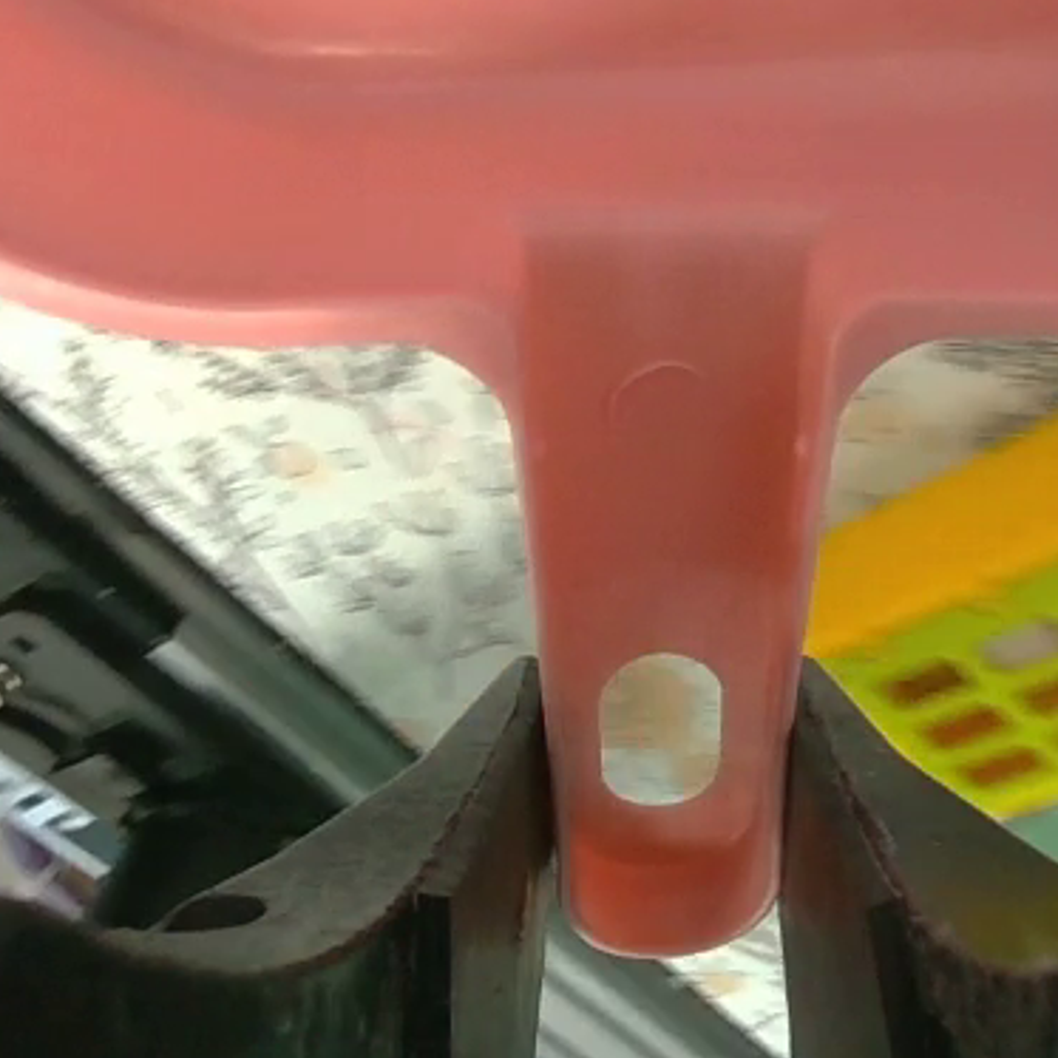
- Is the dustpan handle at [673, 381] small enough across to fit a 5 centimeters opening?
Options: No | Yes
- Yes
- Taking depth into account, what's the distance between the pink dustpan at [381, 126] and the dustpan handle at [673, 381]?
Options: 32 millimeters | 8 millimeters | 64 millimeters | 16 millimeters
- 32 millimeters
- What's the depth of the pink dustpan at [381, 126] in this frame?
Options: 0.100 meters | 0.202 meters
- 0.100 meters
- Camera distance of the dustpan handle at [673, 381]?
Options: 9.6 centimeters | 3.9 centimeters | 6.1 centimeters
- 9.6 centimeters
